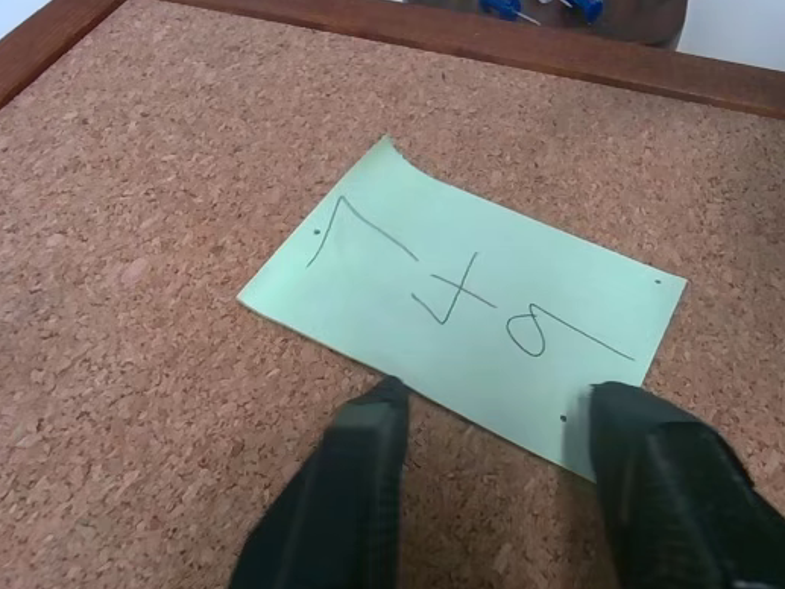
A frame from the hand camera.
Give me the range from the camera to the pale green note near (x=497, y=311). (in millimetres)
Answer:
118
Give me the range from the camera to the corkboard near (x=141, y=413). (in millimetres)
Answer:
105
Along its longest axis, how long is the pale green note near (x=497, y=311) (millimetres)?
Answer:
77
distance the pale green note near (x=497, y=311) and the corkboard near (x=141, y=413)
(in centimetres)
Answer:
6.7
